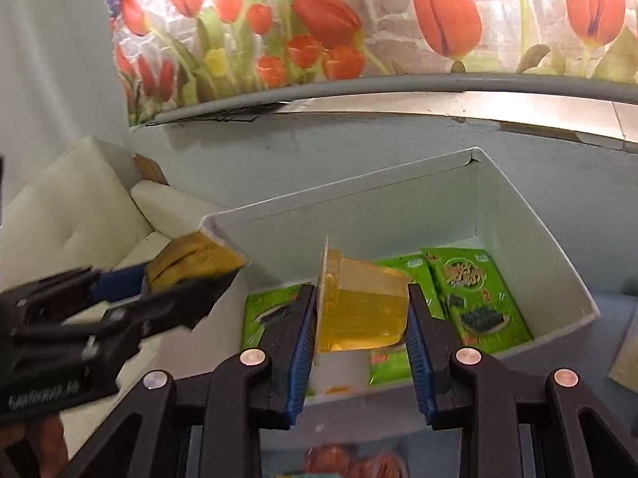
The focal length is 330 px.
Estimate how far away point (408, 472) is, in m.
0.19
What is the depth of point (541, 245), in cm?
20.9
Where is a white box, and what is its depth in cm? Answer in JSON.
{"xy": [540, 237], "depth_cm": 21.0}
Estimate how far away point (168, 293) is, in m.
0.13
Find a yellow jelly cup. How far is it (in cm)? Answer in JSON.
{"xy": [363, 306], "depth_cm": 10.2}
